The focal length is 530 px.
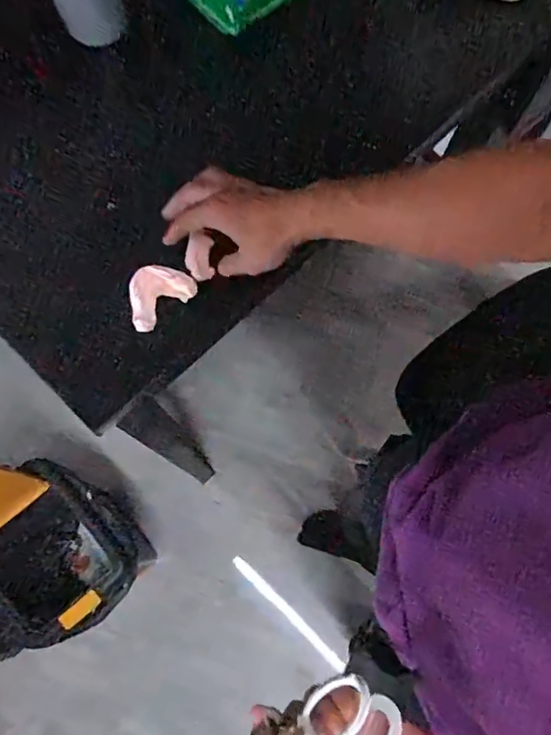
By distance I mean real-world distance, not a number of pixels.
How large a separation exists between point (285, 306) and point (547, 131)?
26.06 inches

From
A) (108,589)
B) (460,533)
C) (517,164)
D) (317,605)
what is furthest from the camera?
(317,605)

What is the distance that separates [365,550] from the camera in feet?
4.008

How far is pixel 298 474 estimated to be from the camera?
1.315m

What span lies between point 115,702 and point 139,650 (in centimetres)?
12.1

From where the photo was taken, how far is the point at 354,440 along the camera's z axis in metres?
1.339

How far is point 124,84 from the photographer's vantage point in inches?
29.40

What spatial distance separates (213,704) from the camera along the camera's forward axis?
3.939 feet

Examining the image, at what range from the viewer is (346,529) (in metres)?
1.250

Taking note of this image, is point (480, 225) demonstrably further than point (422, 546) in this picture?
Yes

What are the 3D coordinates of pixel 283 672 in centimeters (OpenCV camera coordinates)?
(1.9, 74.0, 120.9)

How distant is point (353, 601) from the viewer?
1.193 meters

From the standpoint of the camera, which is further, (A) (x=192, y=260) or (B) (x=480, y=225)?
(A) (x=192, y=260)

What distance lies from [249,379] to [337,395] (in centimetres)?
23.0

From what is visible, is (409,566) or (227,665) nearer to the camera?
(409,566)

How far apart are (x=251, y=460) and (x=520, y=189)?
38.71 inches

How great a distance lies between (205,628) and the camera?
1.254 m

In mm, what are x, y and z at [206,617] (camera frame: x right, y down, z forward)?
(-169, 622, 1261)

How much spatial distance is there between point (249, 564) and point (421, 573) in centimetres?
93.4

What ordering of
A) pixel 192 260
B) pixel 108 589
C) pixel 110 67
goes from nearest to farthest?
pixel 192 260 < pixel 110 67 < pixel 108 589

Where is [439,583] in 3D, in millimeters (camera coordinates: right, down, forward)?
(125, 165, 380)

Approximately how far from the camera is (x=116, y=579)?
920mm

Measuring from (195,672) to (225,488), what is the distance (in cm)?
44.9
